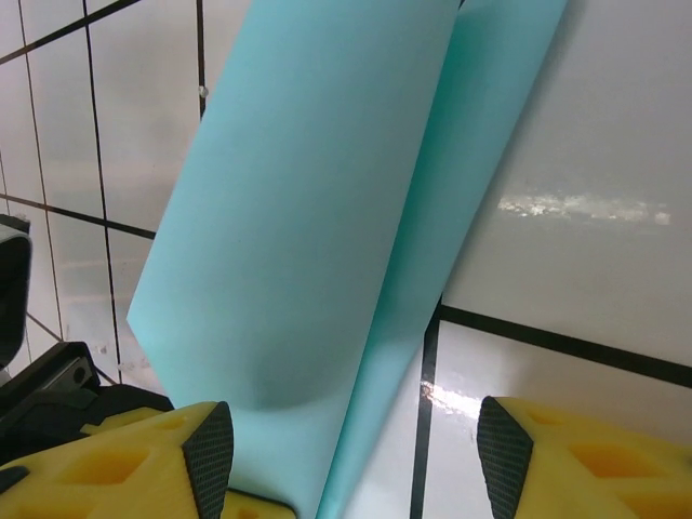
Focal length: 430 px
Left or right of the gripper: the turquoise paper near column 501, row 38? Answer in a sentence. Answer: To center on the turquoise paper near column 501, row 38, the arm must translate right.
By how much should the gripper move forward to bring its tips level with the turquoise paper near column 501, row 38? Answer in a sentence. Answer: The forward offset of the turquoise paper near column 501, row 38 from the gripper's fingertips along the gripper's axis is 27 mm.
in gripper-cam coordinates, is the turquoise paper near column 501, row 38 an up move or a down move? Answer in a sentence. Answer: As shown by the wrist cam, the gripper reaches the turquoise paper near column 501, row 38 in aim by moving up.
